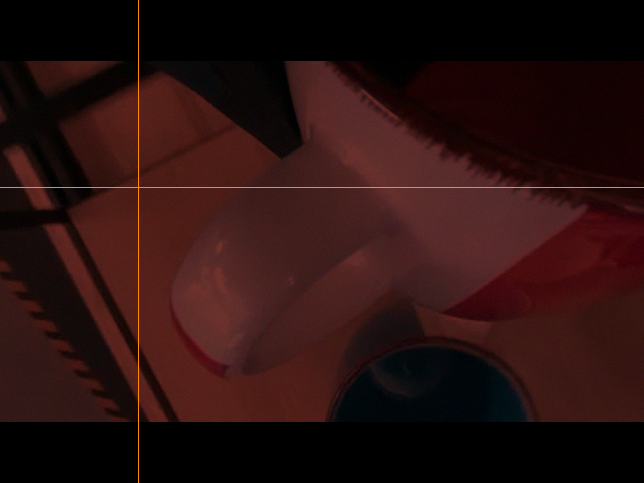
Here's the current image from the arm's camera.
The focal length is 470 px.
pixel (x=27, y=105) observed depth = 32.3 cm
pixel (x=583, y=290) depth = 7.2 cm
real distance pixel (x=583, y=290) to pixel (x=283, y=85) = 5.8 cm
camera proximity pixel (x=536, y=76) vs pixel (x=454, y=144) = Pixel (x=454, y=144)
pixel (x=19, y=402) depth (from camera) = 115.8 cm
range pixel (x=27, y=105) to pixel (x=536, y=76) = 32.9 cm
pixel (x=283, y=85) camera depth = 7.6 cm
